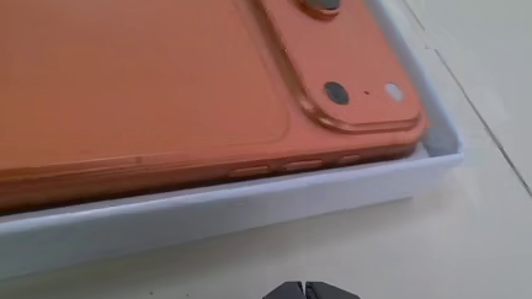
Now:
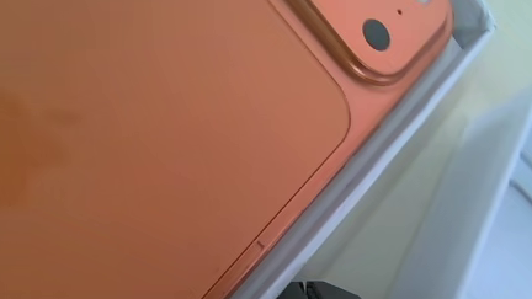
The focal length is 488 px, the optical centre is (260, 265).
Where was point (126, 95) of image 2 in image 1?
out of view
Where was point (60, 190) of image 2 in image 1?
out of view
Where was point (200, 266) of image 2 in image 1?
out of view
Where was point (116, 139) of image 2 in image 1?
out of view
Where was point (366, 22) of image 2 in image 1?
moved
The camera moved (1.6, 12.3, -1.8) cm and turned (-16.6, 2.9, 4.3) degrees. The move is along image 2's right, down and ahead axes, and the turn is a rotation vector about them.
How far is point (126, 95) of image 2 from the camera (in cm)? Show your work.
Same point in image 1: out of view, so can't triangulate
Estimated depth ≈ 7.5 cm
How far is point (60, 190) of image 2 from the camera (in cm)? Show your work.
Same point in image 1: out of view, so can't triangulate
Estimated depth ≈ 6.9 cm
